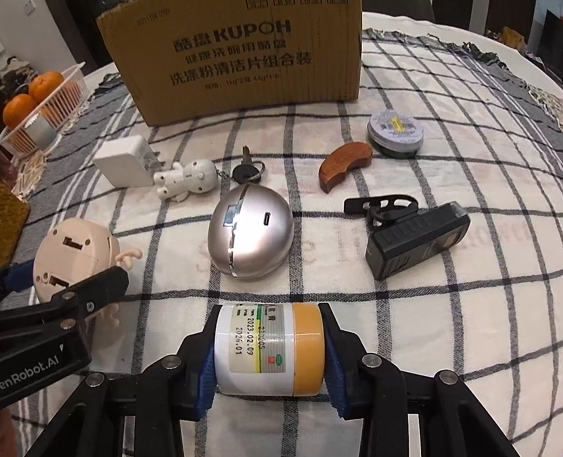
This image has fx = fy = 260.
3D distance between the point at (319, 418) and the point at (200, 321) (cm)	9.3
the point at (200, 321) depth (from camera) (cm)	15.2
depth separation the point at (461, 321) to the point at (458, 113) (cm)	10.3
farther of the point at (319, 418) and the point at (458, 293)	point at (458, 293)
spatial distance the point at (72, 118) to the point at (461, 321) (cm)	62.3
